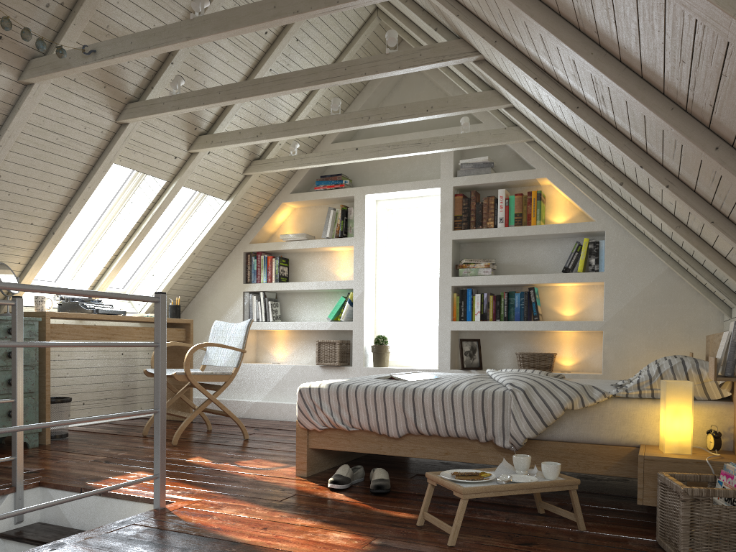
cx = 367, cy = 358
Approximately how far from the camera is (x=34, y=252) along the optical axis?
3.94 m

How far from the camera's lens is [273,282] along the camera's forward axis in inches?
206

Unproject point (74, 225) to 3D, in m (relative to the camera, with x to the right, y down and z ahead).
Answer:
(-2.01, -0.91, 4.34)

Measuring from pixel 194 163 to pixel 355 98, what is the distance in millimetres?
1431

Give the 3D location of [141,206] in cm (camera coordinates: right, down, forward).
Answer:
(-154, -103, 431)

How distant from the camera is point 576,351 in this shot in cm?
441

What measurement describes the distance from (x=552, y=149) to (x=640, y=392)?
4.71 ft

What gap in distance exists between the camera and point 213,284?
5.46m

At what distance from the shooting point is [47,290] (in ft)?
6.38

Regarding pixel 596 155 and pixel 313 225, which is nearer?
pixel 596 155

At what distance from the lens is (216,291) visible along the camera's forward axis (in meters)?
5.45

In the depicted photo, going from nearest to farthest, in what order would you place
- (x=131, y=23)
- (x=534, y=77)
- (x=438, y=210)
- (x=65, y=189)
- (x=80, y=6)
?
(x=534, y=77)
(x=80, y=6)
(x=131, y=23)
(x=65, y=189)
(x=438, y=210)

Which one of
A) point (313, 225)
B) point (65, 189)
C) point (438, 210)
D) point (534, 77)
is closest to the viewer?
point (534, 77)

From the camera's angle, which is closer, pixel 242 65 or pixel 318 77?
pixel 318 77

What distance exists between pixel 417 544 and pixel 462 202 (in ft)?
10.2

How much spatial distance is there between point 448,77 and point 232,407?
3036mm

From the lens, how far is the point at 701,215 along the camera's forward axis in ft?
6.15

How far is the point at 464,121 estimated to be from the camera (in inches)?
157

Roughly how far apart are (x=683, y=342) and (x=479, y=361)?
51.9 inches

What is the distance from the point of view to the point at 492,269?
453 cm

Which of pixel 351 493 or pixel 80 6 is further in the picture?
pixel 80 6

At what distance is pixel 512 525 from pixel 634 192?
139cm

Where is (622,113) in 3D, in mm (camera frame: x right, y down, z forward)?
(711, -682, 1765)
